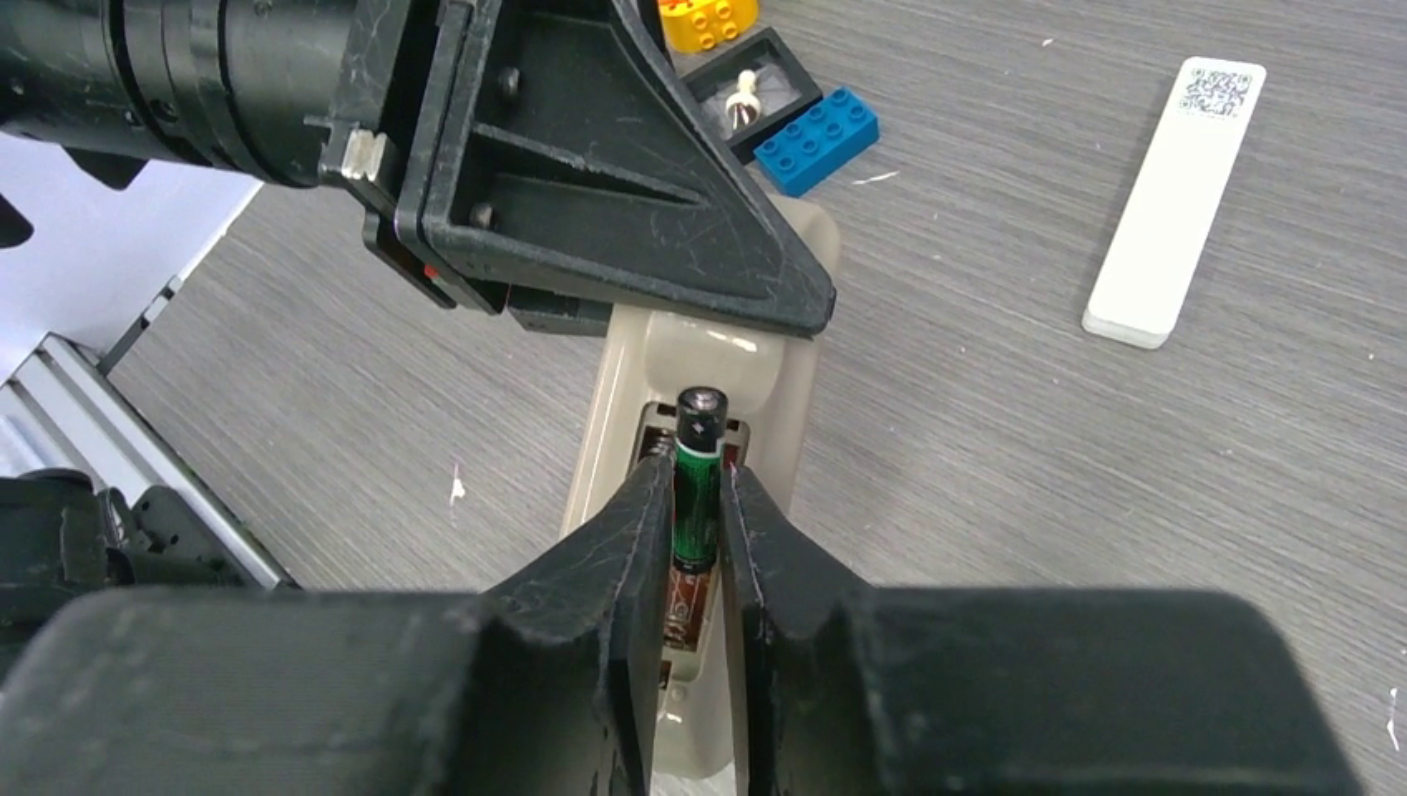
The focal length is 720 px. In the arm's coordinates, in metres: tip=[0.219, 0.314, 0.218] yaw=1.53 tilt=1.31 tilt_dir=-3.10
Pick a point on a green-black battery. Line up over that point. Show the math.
Green-black battery: pixel (697, 473)
Where the gripper would land: (693, 481)
Offset right in the image ≈ 0.004 m
Offset up in the image ≈ -0.002 m
Image right, in the arm's axes = (cos(yaw), sin(yaw)) = (cos(1.53), sin(1.53)) = (0.041, 0.999)
Image up, in the arm's axes = (-sin(yaw), cos(yaw)) = (-0.999, 0.041)
Move = offset right × image right + offset up × image up = 0.004 × (0.041, 0.999) + (-0.002) × (-0.999, 0.041) = (0.002, 0.004) m
New position = tip + move = (0.219, 0.314) + (0.002, 0.004) = (0.221, 0.318) m
Length of the move = √(0.002² + 0.004²) = 0.004 m
Lined up before moving (within 0.02 m)? 0.004 < 0.02, so yes
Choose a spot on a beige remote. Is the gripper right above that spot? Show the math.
Beige remote: pixel (780, 373)
Where the gripper would land: (693, 481)
Offset right in the image ≈ 0.018 m
Offset up in the image ≈ 0.025 m
Image right, in the arm's axes = (cos(yaw), sin(yaw)) = (cos(1.53), sin(1.53)) = (0.041, 0.999)
Image up, in the arm's axes = (-sin(yaw), cos(yaw)) = (-0.999, 0.041)
Move = offset right × image right + offset up × image up = 0.018 × (0.041, 0.999) + 0.025 × (-0.999, 0.041) = (-0.024, 0.019) m
New position = tip + move = (0.219, 0.314) + (-0.024, 0.019) = (0.195, 0.333) m
Length of the move = √((-0.024)² + 0.019²) = 0.031 m
Lined up (within 0.02 m)? 0.031 ≥ 0.02, so no
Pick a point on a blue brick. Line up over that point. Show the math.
Blue brick: pixel (813, 141)
Where the gripper would land: (693, 481)
Offset right in the image ≈ 0.010 m
Offset up in the image ≈ 0.246 m
Image right, in the arm's axes = (cos(yaw), sin(yaw)) = (cos(1.53), sin(1.53)) = (0.041, 0.999)
Image up, in the arm's axes = (-sin(yaw), cos(yaw)) = (-0.999, 0.041)
Move = offset right × image right + offset up × image up = 0.010 × (0.041, 0.999) + 0.246 × (-0.999, 0.041) = (-0.245, 0.020) m
New position = tip + move = (0.219, 0.314) + (-0.245, 0.020) = (-0.026, 0.334) m
Length of the move = √((-0.245)² + 0.020²) = 0.246 m
Lined up before moving (within 0.02 m)? 0.246 ≥ 0.02, so no
